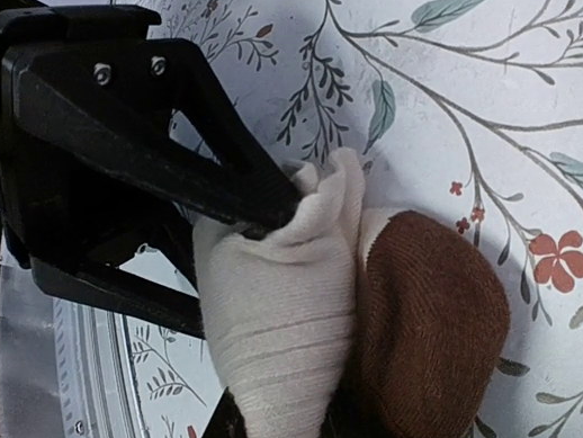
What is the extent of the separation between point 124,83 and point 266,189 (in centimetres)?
5.3

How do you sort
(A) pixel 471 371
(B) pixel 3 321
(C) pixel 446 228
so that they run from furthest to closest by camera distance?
(B) pixel 3 321 > (C) pixel 446 228 > (A) pixel 471 371

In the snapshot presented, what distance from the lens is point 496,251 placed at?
0.086 m

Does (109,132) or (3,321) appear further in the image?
(3,321)

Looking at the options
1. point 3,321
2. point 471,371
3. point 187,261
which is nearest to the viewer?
point 471,371

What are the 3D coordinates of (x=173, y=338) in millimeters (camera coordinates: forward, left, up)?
(162, 53, -54)

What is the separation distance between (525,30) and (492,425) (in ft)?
0.354

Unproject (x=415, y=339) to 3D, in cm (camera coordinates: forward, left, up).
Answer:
(7.7, -2.7, -2.6)

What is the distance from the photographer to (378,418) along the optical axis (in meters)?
0.076

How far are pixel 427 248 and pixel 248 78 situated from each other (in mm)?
126

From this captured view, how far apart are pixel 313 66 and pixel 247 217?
87mm

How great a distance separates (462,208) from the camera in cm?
9.5

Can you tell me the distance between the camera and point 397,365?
0.077m

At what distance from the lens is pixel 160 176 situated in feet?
0.273

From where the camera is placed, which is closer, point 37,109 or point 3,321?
point 37,109

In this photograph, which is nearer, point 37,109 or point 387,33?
point 37,109

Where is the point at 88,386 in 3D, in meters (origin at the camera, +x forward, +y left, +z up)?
(0.211, 0.132, -0.111)

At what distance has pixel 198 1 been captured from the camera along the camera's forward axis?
0.244 meters

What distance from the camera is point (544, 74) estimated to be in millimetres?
85

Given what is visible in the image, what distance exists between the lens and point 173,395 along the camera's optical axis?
0.153 meters

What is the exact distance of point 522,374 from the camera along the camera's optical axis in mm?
74

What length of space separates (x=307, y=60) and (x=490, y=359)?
12.8 centimetres

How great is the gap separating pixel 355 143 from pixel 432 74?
3.4 cm
